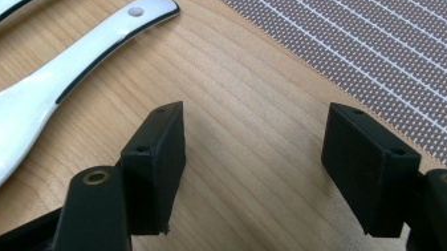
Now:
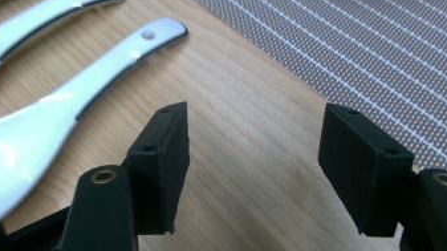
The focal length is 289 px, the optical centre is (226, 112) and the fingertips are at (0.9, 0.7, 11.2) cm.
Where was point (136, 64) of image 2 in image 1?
[122, 44]
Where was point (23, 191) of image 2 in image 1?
out of view
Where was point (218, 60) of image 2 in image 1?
[212, 39]
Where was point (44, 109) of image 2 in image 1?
[22, 92]
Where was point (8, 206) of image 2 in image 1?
out of view
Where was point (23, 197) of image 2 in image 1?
out of view
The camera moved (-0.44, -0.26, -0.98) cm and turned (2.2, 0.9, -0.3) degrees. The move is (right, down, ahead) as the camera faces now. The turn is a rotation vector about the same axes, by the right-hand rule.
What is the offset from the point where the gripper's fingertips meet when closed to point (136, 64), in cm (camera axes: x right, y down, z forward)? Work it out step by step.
Match in image 1: (122, 44)
Lens distortion: small
With the camera's turn undone = (122, 44) rotated by (-2.2, -0.9, 0.3) degrees = (118, 55)
Parallax in x = 118 - 136 = -18 px
Pixels from centre = 118 - 226 = -108 px
Depth = (focal length · move right - pixels from centre · move ahead) / parallax = (289 · (-0.44) - (-108) · (-0.98)) / (-18) = (-127.16 - 105.84) / (-18) = -233 / (-18) = 12.9 cm
Right of the camera = (x - centre x) · depth / focal length = (136 - 226) · 12.9 / 289 = -4.0 cm
Down from the camera = (y - centre y) · depth / focal length = (64 - 112) · 12.9 / 289 = -2.1 cm
Offset = (right, down, depth) - fingertips = (-4.0, -2.1, 12.9) - (0.9, 0.7, 11.2) = (-4.9, -2.8, 1.7) cm
Between the fingers? no
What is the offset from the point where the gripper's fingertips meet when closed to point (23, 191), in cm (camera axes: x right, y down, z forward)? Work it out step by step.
Match in image 1: out of view, so can't triangulate
Depth ≈ 10.2 cm
Right of the camera = (x - centre x) · depth / focal length = (23 - 226) · 10.2 / 289 = -7.2 cm
Down from the camera = (y - centre y) · depth / focal length = (191 - 112) · 10.2 / 289 = 2.8 cm
Offset = (right, down, depth) - fingertips = (-7.2, 2.8, 10.2) - (0.9, 0.7, 11.2) = (-8.1, 2.1, -1.0) cm
Between the fingers? no
